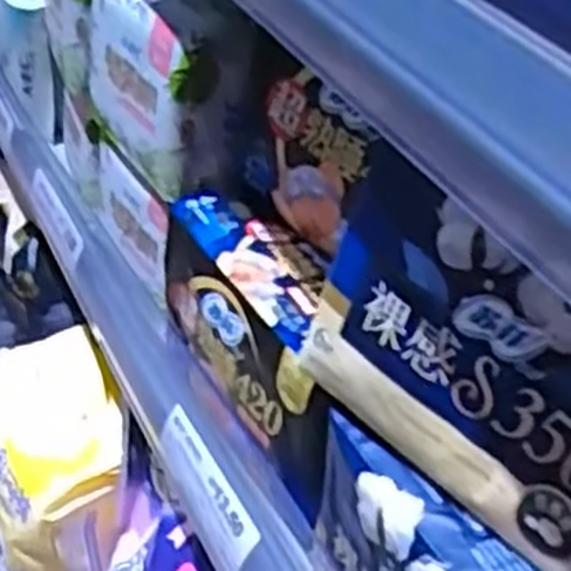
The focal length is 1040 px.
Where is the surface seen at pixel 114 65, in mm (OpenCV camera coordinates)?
(-85, -110, 515)

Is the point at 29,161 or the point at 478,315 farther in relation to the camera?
the point at 29,161

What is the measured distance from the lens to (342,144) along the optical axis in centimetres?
41.9

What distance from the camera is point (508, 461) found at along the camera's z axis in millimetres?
317

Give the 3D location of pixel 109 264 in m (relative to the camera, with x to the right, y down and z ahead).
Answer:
(-0.102, -0.012, 0.593)

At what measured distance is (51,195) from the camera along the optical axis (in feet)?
2.120

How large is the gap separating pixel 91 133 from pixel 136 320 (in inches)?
4.32

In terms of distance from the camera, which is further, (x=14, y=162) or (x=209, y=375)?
(x=14, y=162)

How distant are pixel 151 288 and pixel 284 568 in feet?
0.560

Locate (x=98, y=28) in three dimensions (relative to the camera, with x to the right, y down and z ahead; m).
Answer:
(-0.095, -0.130, 0.524)

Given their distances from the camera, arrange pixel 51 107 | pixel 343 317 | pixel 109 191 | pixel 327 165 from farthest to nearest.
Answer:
pixel 51 107, pixel 109 191, pixel 327 165, pixel 343 317

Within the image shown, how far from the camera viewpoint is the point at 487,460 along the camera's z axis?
321mm

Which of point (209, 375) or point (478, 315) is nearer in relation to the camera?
point (478, 315)

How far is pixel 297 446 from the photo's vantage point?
419 mm

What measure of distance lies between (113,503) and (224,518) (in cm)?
19.6

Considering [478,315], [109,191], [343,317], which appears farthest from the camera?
[109,191]

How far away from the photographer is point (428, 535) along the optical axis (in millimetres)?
332

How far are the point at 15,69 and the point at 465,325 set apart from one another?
474mm

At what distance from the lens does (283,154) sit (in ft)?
1.473

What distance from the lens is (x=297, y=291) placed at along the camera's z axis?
16.81 inches

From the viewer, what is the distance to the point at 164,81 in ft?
1.545

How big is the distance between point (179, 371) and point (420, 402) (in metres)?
0.208

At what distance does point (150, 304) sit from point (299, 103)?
0.163m
